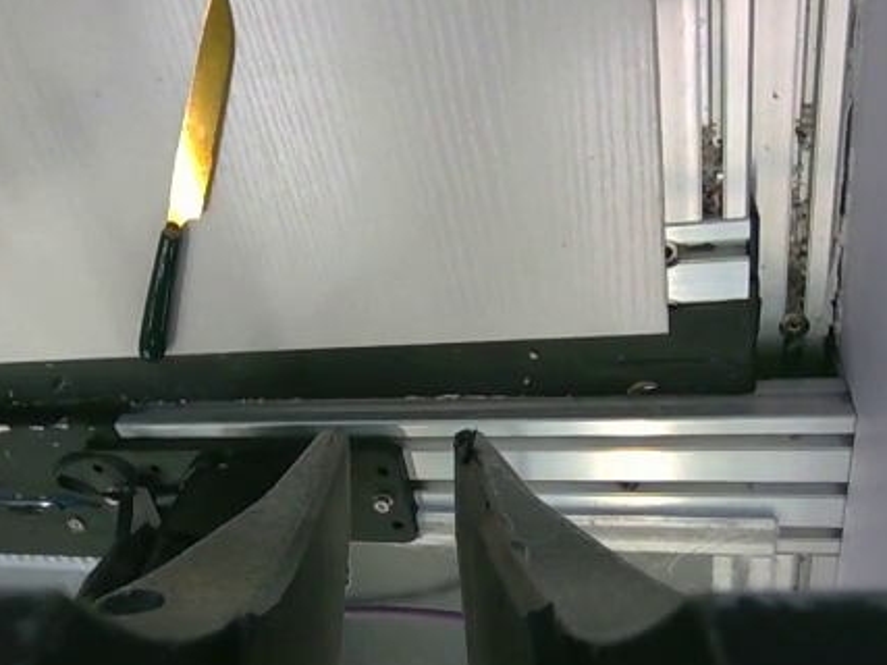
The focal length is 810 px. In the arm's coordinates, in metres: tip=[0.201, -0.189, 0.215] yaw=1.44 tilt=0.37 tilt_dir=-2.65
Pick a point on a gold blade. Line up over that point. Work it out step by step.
Gold blade: pixel (206, 109)
Where the gripper would land: (518, 104)
Error right in the picture ≈ -0.132 m
Error up in the picture ≈ -0.010 m
Picture right, in the arm's axes = (cos(yaw), sin(yaw)) = (cos(1.44), sin(1.44)) = (0.130, 0.991)
Picture up, in the arm's axes = (-sin(yaw), cos(yaw)) = (-0.991, 0.130)
Move = error right × picture right + error up × picture up = -0.132 × (0.130, 0.991) + (-0.010) × (-0.991, 0.130) = (-0.007, -0.132) m
New position = tip + move = (0.201, -0.189) + (-0.007, -0.132) = (0.194, -0.321) m
Distance to move = √((-0.007)² + (-0.132)²) = 0.132 m
Lined up before the move (within 0.02 m)? 0.132 ≥ 0.02, so no
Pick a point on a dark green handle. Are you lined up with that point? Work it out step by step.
Dark green handle: pixel (158, 304)
Where the gripper would land: (518, 104)
Error right in the picture ≈ -0.170 m
Error up in the picture ≈ -0.110 m
Picture right, in the arm's axes = (cos(yaw), sin(yaw)) = (cos(1.44), sin(1.44)) = (0.130, 0.991)
Picture up, in the arm's axes = (-sin(yaw), cos(yaw)) = (-0.991, 0.130)
Move = error right × picture right + error up × picture up = -0.170 × (0.130, 0.991) + (-0.110) × (-0.991, 0.130) = (0.087, -0.183) m
New position = tip + move = (0.201, -0.189) + (0.087, -0.183) = (0.288, -0.372) m
Distance to move = √(0.087² + (-0.183)²) = 0.203 m
Lined up (within 0.02 m)? 0.203 ≥ 0.02, so no
